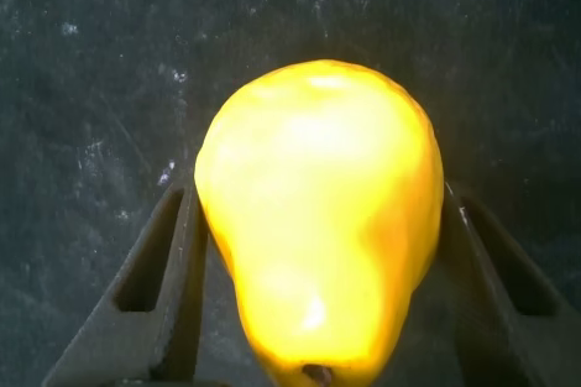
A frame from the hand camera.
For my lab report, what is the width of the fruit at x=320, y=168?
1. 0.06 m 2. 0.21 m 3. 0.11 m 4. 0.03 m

1.

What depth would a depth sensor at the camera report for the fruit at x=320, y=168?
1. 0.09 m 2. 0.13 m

1.

